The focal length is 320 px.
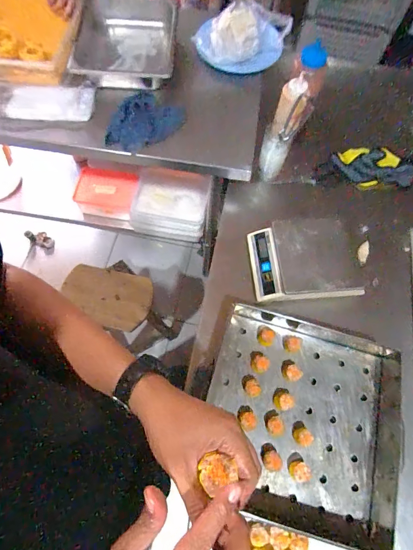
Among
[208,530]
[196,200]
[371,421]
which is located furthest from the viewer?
[196,200]

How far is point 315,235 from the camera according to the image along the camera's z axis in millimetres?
742

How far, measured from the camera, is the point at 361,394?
660 millimetres

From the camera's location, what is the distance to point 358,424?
0.636 m

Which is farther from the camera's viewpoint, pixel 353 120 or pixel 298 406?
pixel 353 120

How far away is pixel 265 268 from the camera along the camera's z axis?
0.744 metres

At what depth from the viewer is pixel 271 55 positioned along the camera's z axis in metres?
0.907

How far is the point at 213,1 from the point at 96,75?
1689 mm

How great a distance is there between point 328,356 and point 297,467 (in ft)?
0.758

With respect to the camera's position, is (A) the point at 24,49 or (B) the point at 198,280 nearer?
(A) the point at 24,49

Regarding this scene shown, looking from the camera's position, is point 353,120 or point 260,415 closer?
point 260,415

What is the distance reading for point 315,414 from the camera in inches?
25.34

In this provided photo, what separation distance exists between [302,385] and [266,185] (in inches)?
20.65

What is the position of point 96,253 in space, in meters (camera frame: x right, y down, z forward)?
(-0.563, -0.110, 1.660)

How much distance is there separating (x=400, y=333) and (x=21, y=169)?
141.1 centimetres

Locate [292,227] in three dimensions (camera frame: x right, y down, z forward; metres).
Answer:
(0.199, -0.110, 0.755)

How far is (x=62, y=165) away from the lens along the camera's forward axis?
1.297 m

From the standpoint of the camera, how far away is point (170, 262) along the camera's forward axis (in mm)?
1661

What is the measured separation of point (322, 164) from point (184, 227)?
524 mm

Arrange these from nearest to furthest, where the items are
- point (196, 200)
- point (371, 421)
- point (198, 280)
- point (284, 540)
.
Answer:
point (284, 540) → point (371, 421) → point (196, 200) → point (198, 280)

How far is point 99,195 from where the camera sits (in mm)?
1231

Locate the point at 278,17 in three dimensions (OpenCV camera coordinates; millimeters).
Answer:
(202, -720, 922)

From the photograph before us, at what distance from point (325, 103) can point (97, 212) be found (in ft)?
2.799
